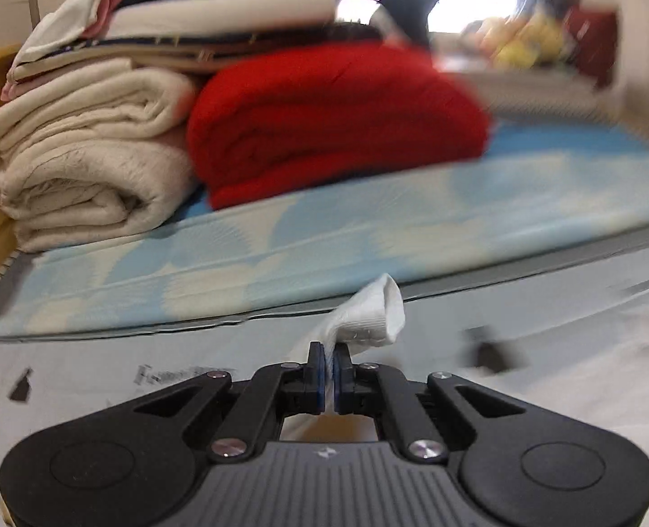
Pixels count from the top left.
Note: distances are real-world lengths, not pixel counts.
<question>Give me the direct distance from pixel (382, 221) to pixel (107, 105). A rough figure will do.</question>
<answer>It's about 581 mm.</answer>
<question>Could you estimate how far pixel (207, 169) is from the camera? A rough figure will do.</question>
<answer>It's 574 mm away.</answer>
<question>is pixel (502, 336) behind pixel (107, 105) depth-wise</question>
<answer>no</answer>
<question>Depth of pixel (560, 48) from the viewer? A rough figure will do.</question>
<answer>Close to 904 mm.</answer>
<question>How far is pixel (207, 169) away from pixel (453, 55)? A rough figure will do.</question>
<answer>Around 1441 mm.</answer>
